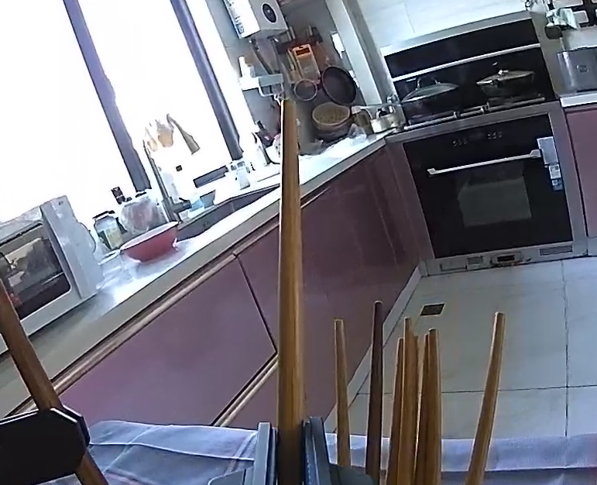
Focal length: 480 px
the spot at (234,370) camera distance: 1.15 m
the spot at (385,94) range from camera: 2.76 m
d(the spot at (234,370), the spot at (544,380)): 1.04 m
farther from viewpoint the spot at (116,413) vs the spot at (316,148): The spot at (316,148)
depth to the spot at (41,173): 1.50 m
